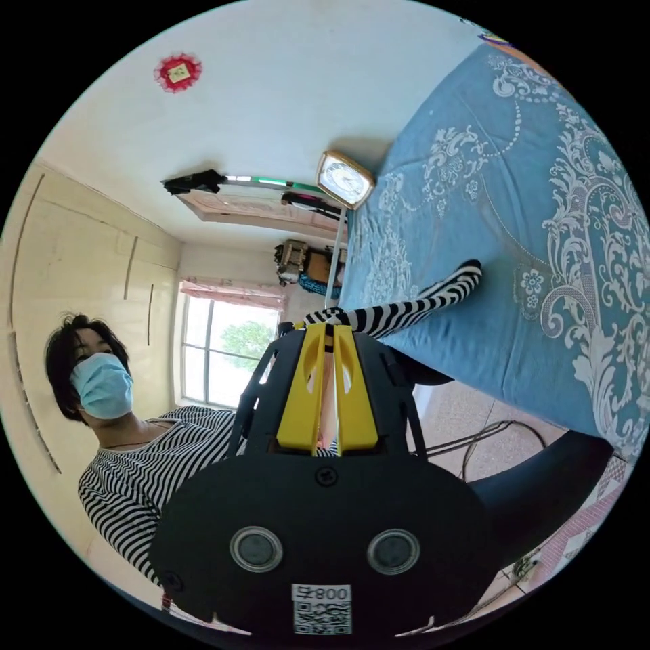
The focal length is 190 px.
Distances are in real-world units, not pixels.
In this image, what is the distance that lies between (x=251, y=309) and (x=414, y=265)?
4.304 meters

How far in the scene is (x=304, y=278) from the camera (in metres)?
3.661

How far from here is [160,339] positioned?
3.535m

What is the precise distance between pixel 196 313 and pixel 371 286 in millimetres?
4775

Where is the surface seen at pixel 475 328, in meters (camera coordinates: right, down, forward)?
(0.374, -0.004, 0.392)

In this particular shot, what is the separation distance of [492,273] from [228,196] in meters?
2.820

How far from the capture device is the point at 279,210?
238.7 cm

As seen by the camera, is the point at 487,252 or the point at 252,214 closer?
the point at 487,252

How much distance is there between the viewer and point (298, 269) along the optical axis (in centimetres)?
333.3

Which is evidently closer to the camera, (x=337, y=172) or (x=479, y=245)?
(x=479, y=245)

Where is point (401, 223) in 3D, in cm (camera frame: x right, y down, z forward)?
(38.5, -55.1, 84.6)

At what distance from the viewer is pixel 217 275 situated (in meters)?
3.988

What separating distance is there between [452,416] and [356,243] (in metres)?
1.598

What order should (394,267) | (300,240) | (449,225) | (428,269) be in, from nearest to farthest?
(449,225)
(428,269)
(394,267)
(300,240)

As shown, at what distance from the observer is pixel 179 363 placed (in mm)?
4180

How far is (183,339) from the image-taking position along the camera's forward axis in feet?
13.865

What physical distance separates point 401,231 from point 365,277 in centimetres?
46.9

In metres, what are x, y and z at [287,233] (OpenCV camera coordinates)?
(-0.696, -1.690, 3.053)

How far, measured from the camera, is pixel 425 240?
64.9 cm

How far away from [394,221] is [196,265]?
473.0 centimetres

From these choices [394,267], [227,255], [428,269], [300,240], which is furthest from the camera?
[227,255]

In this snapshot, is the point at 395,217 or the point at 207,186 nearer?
the point at 395,217

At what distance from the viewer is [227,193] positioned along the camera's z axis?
6.038 feet
